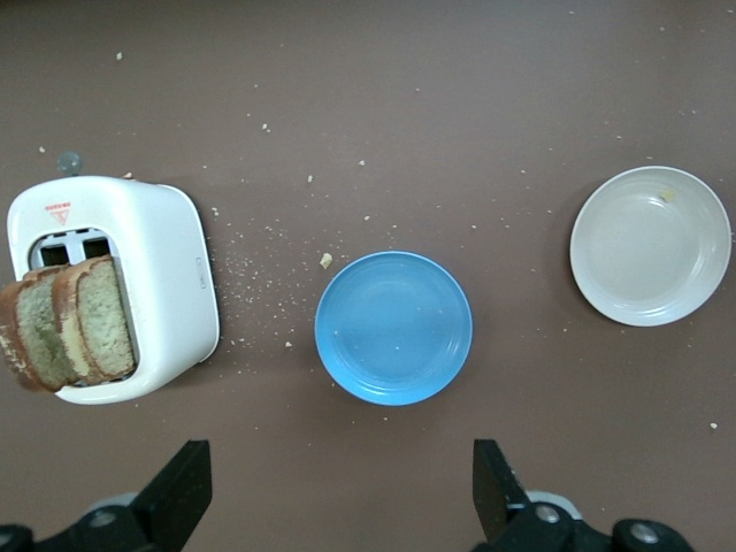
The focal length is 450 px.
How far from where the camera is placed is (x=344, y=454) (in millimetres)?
606

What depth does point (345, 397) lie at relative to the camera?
1.961 feet

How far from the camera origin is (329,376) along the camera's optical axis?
595mm

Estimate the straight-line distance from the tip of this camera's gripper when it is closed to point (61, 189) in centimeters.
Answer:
40.2

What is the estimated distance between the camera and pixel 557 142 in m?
0.558

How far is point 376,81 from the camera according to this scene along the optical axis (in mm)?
554

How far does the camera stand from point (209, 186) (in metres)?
0.570

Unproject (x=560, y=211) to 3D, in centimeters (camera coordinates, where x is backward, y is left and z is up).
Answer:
(-56.7, -24.1, 8.9)

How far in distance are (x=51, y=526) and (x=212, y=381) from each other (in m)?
0.318

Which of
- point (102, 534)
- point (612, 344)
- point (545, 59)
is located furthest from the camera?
point (612, 344)

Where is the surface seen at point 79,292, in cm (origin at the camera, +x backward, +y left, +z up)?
(-37.1, 24.5, -1.0)

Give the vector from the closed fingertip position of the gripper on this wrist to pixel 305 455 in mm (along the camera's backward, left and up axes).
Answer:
(-443, 81, -177)

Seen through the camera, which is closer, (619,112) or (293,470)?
(619,112)

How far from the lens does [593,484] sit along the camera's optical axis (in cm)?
60.6

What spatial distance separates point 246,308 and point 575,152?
0.467 m

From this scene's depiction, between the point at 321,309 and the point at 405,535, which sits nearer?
the point at 321,309

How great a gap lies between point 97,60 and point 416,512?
0.726m

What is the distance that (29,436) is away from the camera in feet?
2.001

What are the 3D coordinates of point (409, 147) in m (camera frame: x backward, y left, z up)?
(-0.562, -0.048, 0.168)

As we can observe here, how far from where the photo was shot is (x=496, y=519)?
0.393 feet

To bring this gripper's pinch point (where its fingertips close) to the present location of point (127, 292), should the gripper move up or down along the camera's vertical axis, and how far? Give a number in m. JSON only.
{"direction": "up", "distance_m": 0.051}

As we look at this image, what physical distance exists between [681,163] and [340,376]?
509mm

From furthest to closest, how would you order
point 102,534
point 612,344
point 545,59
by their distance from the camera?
point 612,344, point 545,59, point 102,534

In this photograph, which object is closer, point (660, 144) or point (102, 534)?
point (102, 534)

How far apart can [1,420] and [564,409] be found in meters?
0.767

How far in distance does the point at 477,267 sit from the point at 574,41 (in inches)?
11.88

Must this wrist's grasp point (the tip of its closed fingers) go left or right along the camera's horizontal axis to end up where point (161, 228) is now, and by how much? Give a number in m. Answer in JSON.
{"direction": "left", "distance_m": 0.207}
